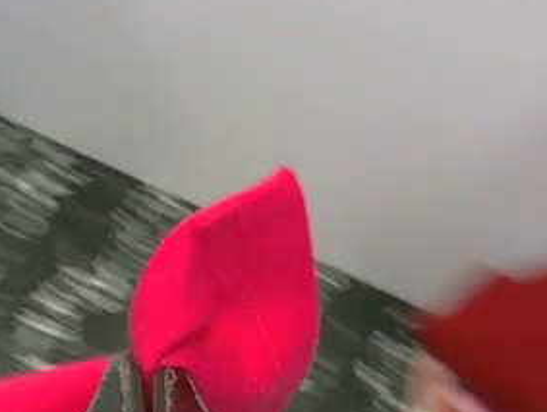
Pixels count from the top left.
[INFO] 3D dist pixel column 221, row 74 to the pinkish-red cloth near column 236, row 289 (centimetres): 71.4
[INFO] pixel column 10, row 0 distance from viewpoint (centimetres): 89.5
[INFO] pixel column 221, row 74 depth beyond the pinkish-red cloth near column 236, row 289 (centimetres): 69.4
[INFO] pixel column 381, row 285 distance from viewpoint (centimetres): 92.3
